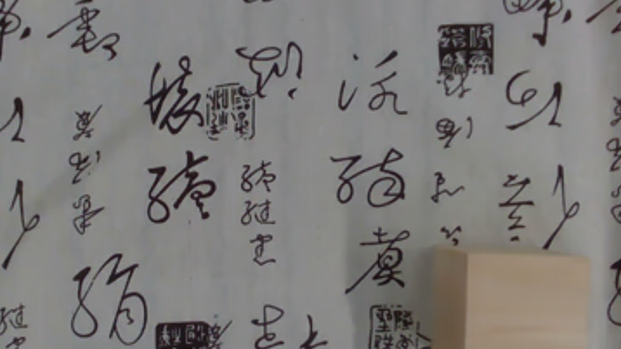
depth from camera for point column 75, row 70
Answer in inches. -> 16.6
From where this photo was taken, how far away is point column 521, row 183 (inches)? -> 18.0
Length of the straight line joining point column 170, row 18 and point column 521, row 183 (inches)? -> 8.5
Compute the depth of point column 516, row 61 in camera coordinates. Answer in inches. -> 18.0
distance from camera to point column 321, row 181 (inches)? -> 17.5
